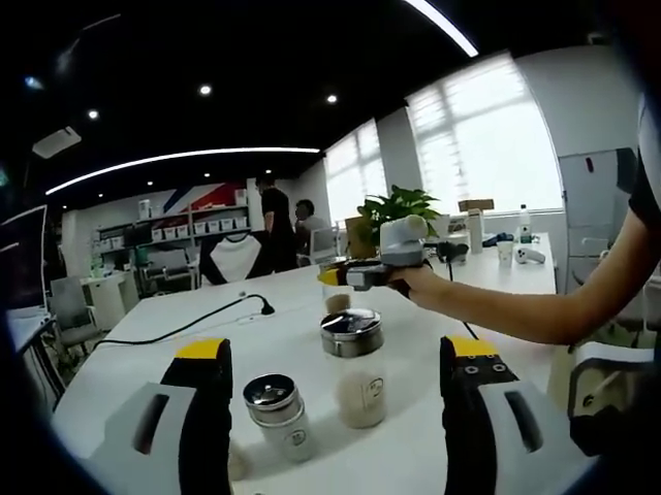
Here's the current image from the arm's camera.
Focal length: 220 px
Give the depth of pixel column 366, row 162 relative to the camera. I need it in cm. Answer in JSON.
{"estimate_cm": 339.6}
Now find how far pixel column 476, row 311 is from pixel column 242, row 241. I need it in cm. Answer in JSON.
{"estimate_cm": 122.3}
How far away from the viewer does pixel column 499, row 274 sit? I need it in cm. Answer in JSON.
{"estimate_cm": 54.7}
how far away is pixel column 506, row 284 from the camera in this shot
I need it in cm. Answer in JSON.
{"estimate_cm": 46.1}
For pixel column 467, row 81 and pixel column 242, row 241, whose distance to the camera is larger? Answer in JSON.
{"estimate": "pixel column 467, row 81"}
depth check: pixel column 476, row 311 vs pixel column 319, row 361, which is farther
Answer in JSON.
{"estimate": "pixel column 319, row 361"}
